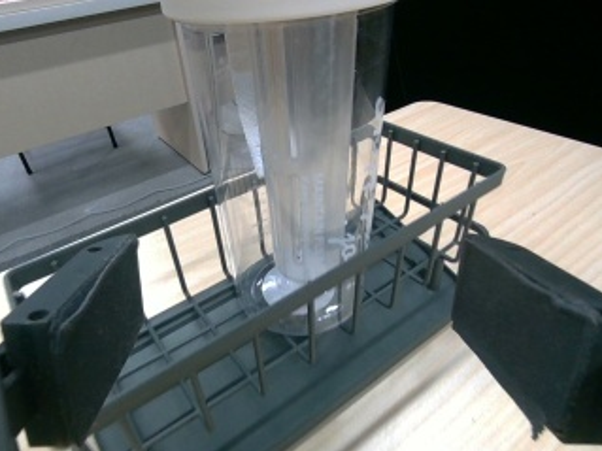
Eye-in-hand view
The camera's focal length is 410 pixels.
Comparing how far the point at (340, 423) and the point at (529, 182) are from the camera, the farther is the point at (529, 182).
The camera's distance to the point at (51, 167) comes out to 73.9 inches.
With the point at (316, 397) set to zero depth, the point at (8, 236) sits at 48.2 inches.
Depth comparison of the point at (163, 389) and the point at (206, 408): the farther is the point at (206, 408).
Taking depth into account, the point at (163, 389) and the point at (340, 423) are 4.8 inches apart.
